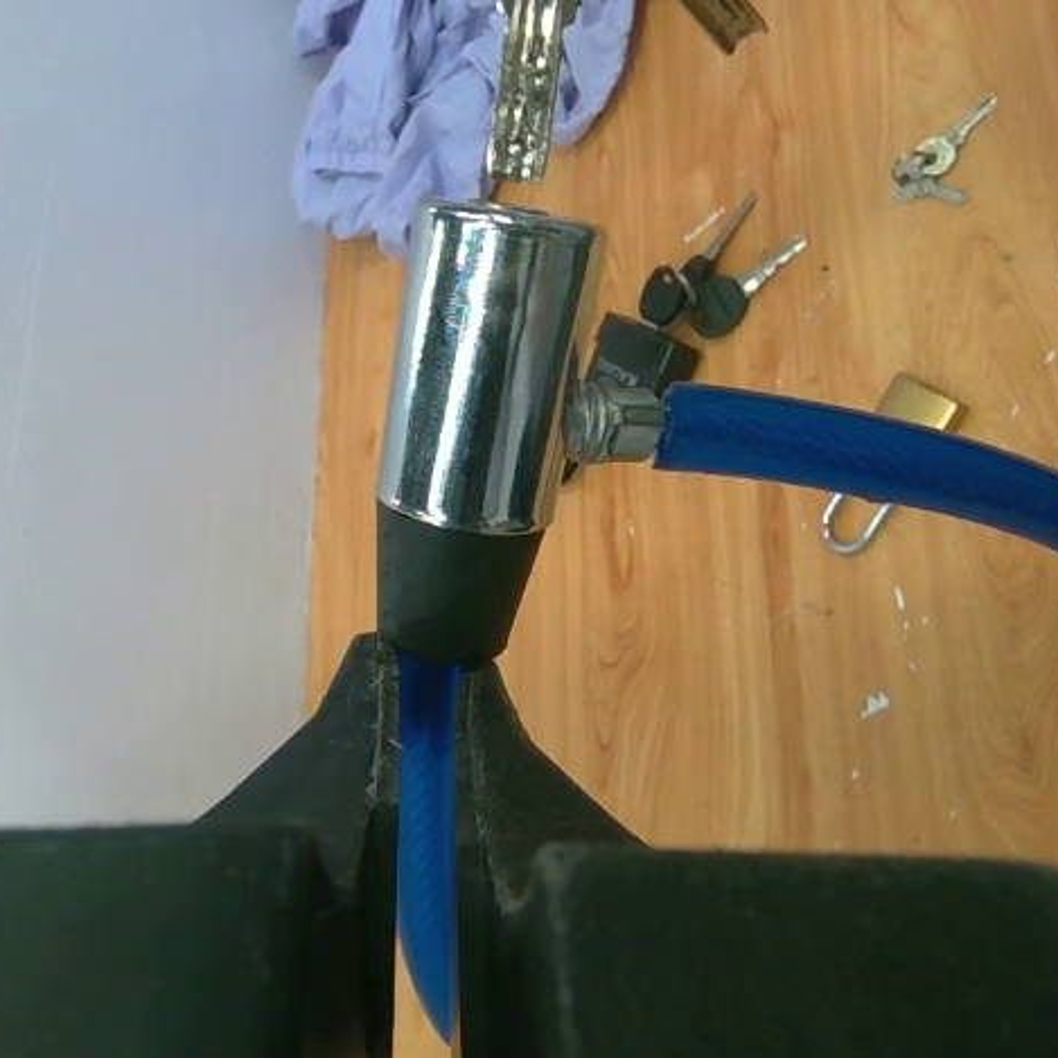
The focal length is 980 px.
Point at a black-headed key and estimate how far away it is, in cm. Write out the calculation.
Location: (668, 294)
Endpoints: (643, 318), (750, 211)
Size in the image = √((750 − 643)² + (318 − 211)²) = 151 px
Actual size ≈ 7.1 cm
Distance = focal length × actual size ÷ size in the image = 980 × 7.1 ÷ 151 = 46.1 cm
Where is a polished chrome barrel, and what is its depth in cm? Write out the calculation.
Location: (501, 265)
Endpoints: (455, 529), (514, 207)
Size in the image = √((514 − 455)² + (529 − 207)²) = 327 px
Actual size ≈ 3.9 cm
Distance = focal length × actual size ÷ size in the image = 980 × 3.9 ÷ 327 = 11.7 cm
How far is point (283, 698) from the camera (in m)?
0.762
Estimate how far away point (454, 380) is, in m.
0.118
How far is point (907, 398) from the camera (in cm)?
37.1
